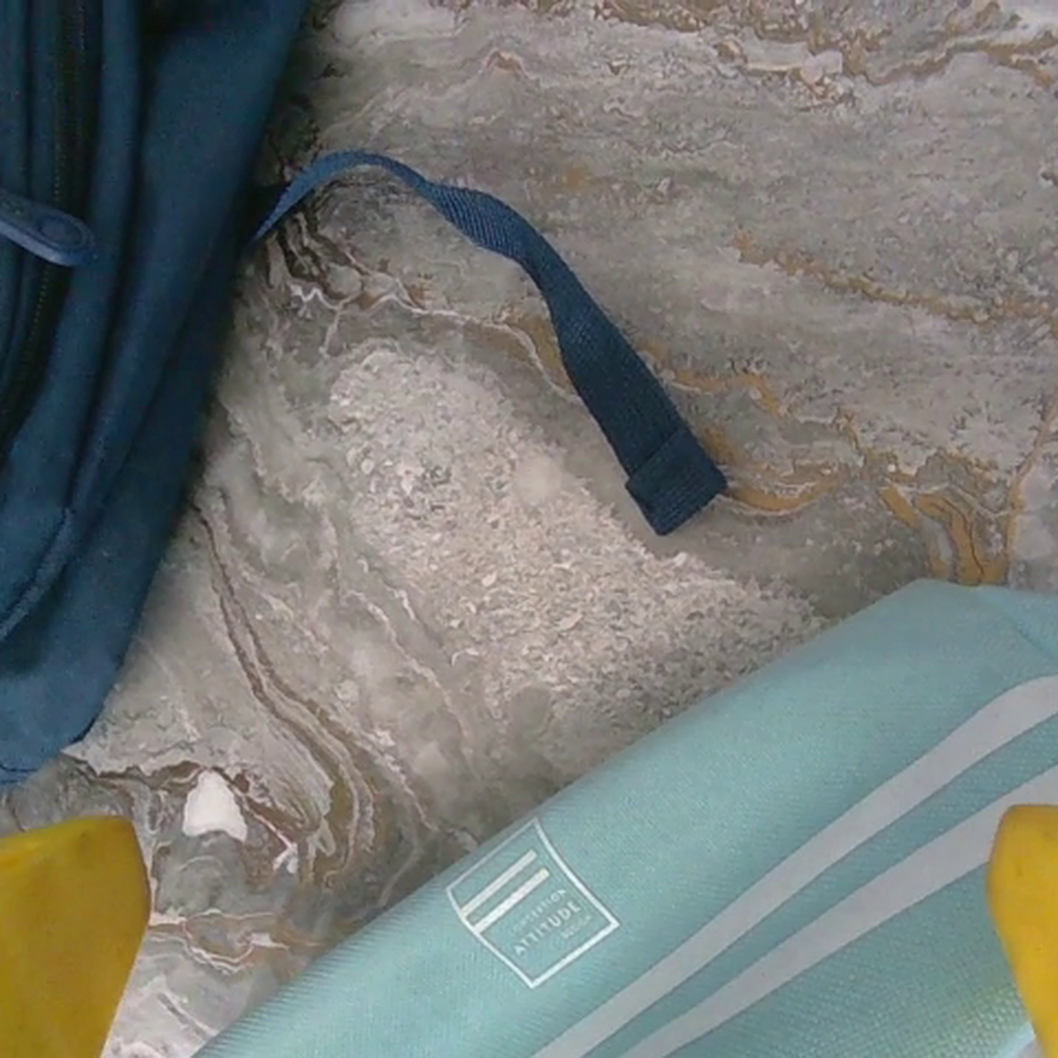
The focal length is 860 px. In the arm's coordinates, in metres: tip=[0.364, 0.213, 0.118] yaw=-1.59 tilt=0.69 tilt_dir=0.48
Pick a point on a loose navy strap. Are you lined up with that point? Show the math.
Loose navy strap: at (580, 353)
Where the gripper would land, going straight down: (699, 775)
Gap right in the picture ≈ -0.033 m
Gap up in the picture ≈ 0.090 m
Picture right, in the arm's axes = (cos(yaw), sin(yaw)) = (cos(-1.59), sin(-1.59)) = (-0.019, -1.000)
Picture up, in the arm's axes = (-sin(yaw), cos(yaw)) = (1.000, -0.019)
Move = gap right × picture right + gap up × picture up = -0.033 × (-0.019, -1.000) + 0.090 × (1.000, -0.019) = (0.091, 0.031) m
Goal = tip + move = (0.364, 0.213) + (0.091, 0.031) = (0.455, 0.244) m
Length of the move = √(0.091² + 0.031²) = 0.096 m
Lined up (within 0.02 m)? 0.096 ≥ 0.02, so no
